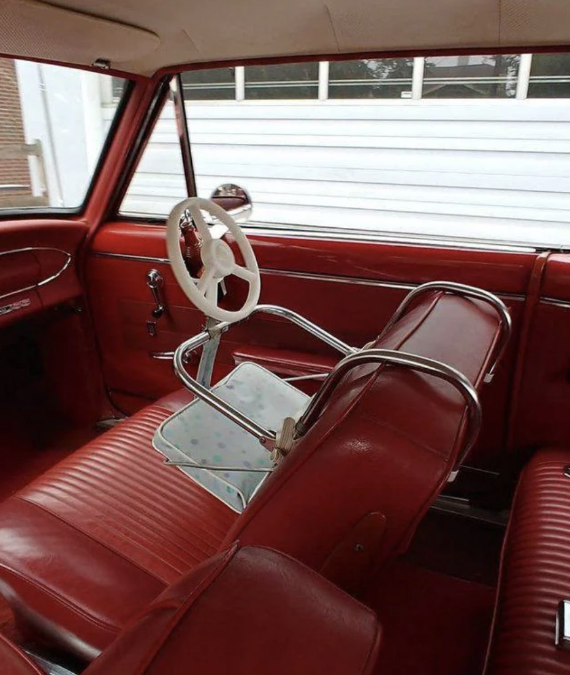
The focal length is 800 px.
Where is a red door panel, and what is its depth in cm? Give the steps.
Location: (288, 283)
Edge pixels: (92, 307), (521, 307)
Size in pixels = 521 - 92 = 429 px
Actual size ≈ 98.9 cm
Distance = focal length × actual size / size in pixels = 800 × 98.9 / 429 = 184.4 cm
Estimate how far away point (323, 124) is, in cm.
197.1
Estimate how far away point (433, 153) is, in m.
1.91
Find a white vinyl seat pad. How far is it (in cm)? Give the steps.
Location: (227, 437)
Edge pixels: (189, 476), (279, 378)
Size in pixels = √((279 - 189)² + (476 - 378)²) = 133 px
Actual size ≈ 26.1 cm
Distance = focal length × actual size / size in pixels = 800 × 26.1 / 133 = 157.0 cm
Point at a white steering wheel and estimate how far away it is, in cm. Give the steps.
Location: (212, 259)
Edge pixels: (184, 199), (240, 320)
Size in pixels = √((240 - 184)² + (320 - 199)²) = 133 px
Actual size ≈ 25.4 cm
Distance = focal length × actual size / size in pixels = 800 × 25.4 / 133 = 152.8 cm
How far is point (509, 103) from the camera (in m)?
1.74
